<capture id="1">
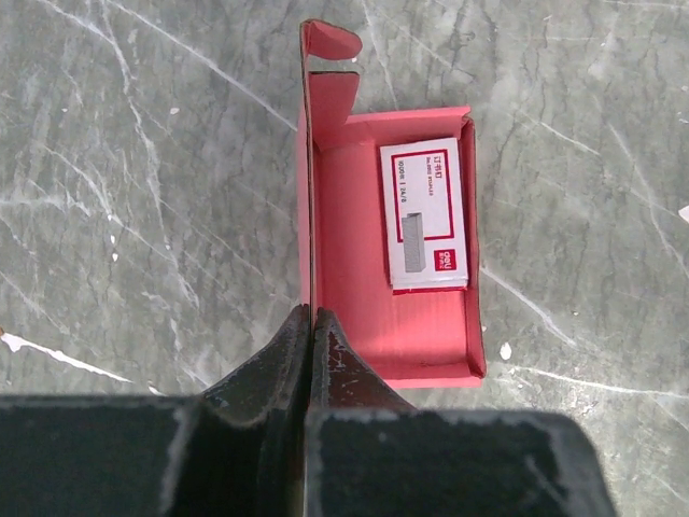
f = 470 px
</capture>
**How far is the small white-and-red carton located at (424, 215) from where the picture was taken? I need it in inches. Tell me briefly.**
Close to 9.0 in.

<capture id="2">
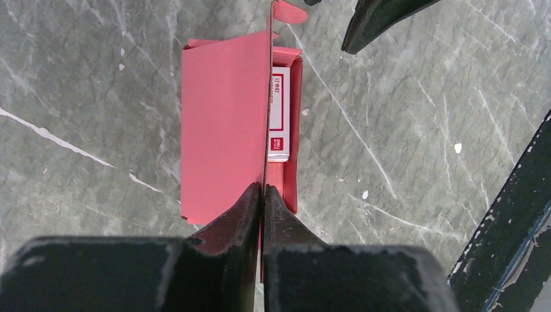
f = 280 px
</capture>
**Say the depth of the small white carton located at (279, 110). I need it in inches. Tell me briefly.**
Roughly 8.0 in from the viewpoint.

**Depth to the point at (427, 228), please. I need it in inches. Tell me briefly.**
Depth: 10.9 in.

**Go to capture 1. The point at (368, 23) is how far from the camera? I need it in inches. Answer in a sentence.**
It's 9.8 in away.

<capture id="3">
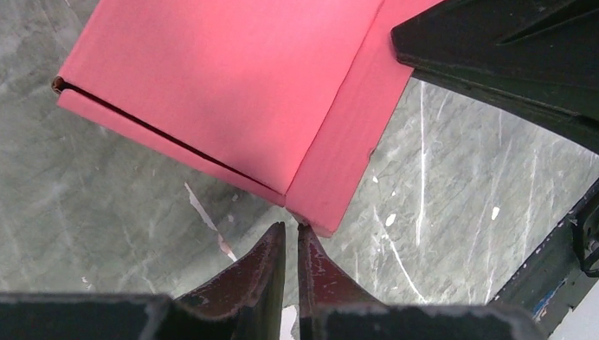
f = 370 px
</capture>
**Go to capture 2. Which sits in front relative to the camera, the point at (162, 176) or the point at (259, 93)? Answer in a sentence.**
The point at (259, 93) is nearer the lens.

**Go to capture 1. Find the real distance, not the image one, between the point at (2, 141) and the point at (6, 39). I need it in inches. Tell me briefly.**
Around 2.6 in, point to point.

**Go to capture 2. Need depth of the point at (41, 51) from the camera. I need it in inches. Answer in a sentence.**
The point at (41, 51) sits about 7.6 in away.

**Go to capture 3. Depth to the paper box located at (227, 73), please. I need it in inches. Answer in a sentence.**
Its depth is about 4.9 in.

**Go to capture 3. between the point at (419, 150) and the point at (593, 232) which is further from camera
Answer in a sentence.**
The point at (593, 232) is farther.

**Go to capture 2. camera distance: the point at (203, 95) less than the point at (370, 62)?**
yes

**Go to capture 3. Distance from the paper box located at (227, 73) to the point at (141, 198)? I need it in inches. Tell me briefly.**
Just about 2.3 in.

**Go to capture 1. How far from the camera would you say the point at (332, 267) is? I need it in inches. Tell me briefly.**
9.5 in.

